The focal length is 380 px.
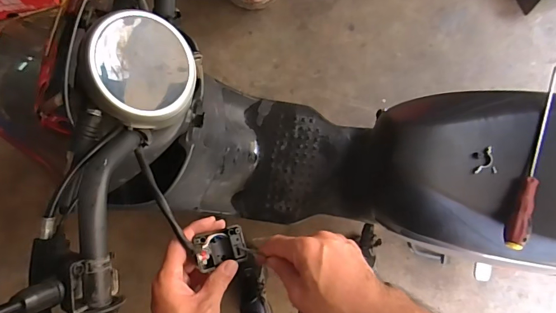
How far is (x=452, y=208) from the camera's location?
0.662 metres

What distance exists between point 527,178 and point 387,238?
80.3 cm

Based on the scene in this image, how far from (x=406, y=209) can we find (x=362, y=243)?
1.365ft

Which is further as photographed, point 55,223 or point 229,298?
point 229,298

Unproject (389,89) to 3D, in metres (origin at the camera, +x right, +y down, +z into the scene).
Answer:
(0.441, -0.264, 1.513)

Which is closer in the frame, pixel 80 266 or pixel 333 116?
pixel 80 266

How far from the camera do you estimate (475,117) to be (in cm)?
66.6

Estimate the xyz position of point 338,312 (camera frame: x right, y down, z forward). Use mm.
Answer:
(55, 141, 348)

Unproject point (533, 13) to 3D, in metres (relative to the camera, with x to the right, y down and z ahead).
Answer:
(1.097, -0.616, 1.647)

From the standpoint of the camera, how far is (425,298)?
4.688 ft

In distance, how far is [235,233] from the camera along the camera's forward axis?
428mm

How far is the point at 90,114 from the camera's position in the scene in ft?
1.355

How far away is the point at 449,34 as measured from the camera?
1.586m

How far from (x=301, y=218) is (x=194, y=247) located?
75.4cm

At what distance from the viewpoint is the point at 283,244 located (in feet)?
1.288

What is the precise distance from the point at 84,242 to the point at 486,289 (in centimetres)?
150.9

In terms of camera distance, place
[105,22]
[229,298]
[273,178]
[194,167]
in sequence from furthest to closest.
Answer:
[229,298]
[273,178]
[194,167]
[105,22]

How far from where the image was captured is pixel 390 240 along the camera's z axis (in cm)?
137.6

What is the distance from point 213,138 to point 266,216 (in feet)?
0.991

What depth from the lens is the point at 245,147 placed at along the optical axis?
3.649ft

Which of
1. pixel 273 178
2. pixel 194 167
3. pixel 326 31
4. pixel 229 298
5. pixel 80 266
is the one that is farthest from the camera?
pixel 326 31

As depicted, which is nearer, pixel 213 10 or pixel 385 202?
pixel 385 202

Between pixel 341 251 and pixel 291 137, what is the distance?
0.802 metres
